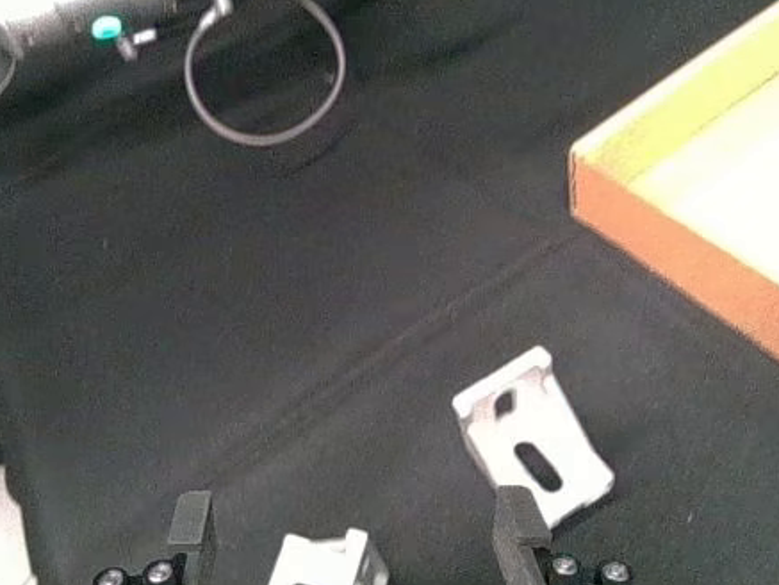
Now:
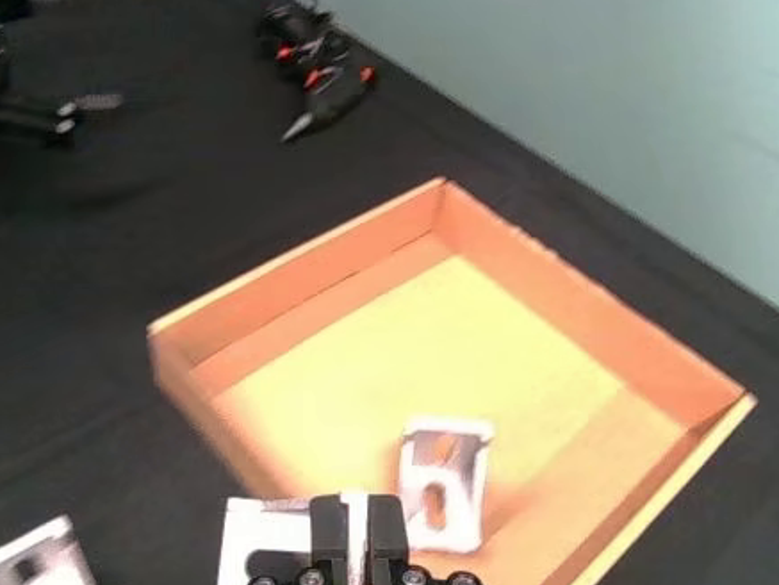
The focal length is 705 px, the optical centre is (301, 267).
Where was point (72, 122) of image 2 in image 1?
out of view
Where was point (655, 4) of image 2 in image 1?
out of view
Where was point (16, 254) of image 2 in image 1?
[383, 117]
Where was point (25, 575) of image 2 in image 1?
[500, 410]
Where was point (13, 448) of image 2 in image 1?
[438, 297]
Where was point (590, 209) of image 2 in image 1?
out of view
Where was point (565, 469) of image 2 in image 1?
out of view
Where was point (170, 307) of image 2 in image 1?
[563, 142]
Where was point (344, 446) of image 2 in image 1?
out of view
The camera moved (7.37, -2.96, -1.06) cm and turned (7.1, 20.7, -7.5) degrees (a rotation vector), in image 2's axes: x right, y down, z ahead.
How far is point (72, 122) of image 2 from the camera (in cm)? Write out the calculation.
Match in image 1: out of view, so can't triangulate
Depth by eye ≈ 34.2 cm
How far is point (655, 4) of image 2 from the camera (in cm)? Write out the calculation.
Match in image 1: out of view, so can't triangulate
Depth by eye ≈ 67.6 cm
